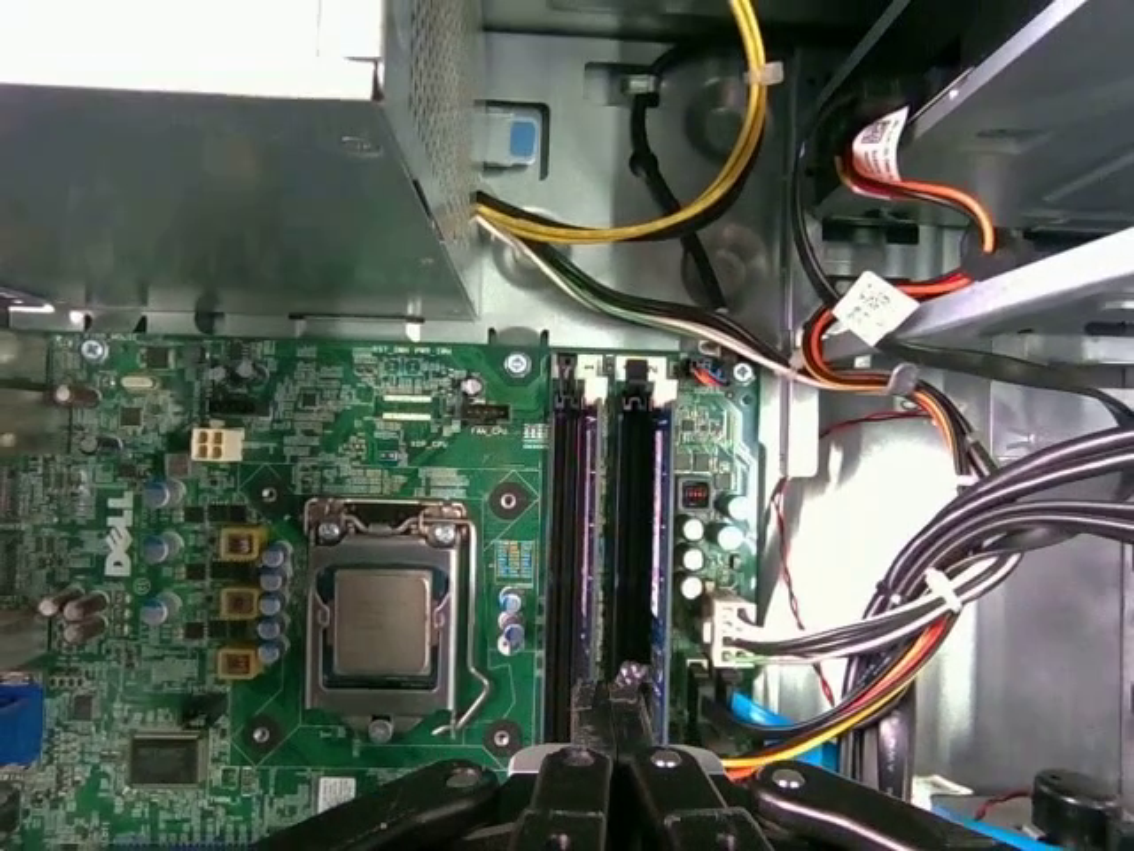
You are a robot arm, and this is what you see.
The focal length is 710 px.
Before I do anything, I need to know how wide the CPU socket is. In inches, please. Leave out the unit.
1.8

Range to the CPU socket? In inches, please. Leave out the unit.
8.5

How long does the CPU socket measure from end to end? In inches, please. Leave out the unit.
2.6

